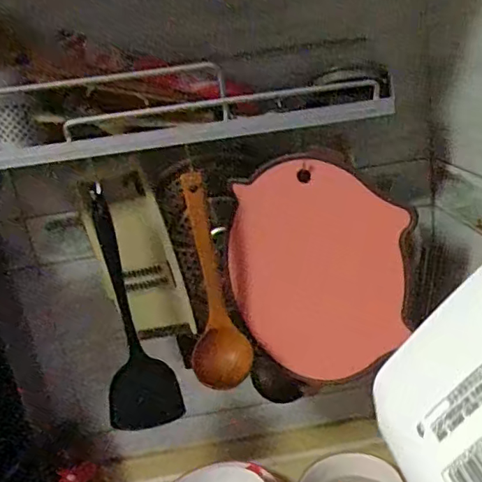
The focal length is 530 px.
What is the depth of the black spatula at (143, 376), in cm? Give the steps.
Edges: (100, 183), (125, 431)
Real span ≈ 33.4 cm
Apparent span = √((125 - 100)² + (431 - 183)²) = 249 px
Depth = focal length × real span / apparent span = 530 × 33.4 / 249 = 71.1 cm
